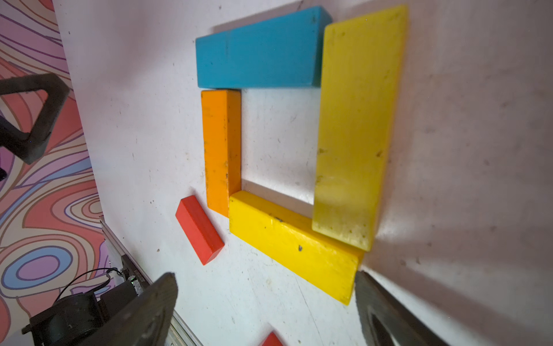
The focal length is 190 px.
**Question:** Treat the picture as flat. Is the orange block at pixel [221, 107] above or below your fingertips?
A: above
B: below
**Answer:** A

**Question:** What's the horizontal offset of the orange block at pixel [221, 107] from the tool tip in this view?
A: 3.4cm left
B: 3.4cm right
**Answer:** A

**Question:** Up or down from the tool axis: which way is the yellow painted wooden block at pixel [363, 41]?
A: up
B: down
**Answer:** A

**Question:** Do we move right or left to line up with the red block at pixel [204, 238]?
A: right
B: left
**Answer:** B

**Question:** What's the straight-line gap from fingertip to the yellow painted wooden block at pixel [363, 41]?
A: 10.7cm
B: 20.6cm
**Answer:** A

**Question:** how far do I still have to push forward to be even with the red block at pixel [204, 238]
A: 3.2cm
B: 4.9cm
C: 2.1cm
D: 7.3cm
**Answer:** D

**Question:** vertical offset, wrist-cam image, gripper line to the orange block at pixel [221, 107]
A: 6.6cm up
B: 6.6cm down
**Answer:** A

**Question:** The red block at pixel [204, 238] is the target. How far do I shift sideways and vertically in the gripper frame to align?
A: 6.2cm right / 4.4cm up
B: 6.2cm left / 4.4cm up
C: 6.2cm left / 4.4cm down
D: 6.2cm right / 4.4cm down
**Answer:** C

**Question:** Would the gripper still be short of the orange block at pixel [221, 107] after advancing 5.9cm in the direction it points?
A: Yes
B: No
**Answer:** A

